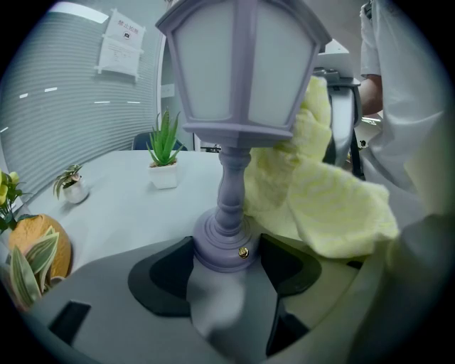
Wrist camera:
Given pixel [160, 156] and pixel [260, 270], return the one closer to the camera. Pixel [260, 270]
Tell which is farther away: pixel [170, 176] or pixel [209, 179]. Pixel [209, 179]
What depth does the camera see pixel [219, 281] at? 7.3 centimetres
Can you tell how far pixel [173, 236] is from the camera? 10.6 centimetres
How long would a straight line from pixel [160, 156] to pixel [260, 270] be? 20.7 centimetres
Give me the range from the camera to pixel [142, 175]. 22.2 centimetres
